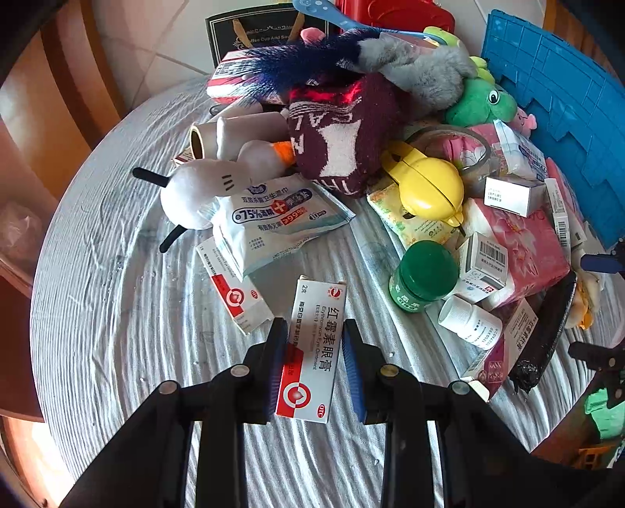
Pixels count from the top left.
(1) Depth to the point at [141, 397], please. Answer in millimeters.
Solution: ~137 mm
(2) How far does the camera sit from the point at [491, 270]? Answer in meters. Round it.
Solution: ~0.12 m
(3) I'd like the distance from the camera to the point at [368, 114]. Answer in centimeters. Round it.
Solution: ~15 cm
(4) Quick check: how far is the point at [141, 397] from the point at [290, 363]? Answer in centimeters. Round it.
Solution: ~15 cm
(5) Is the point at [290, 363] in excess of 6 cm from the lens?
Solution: Yep
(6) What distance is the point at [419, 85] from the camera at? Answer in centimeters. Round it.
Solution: ~17 cm
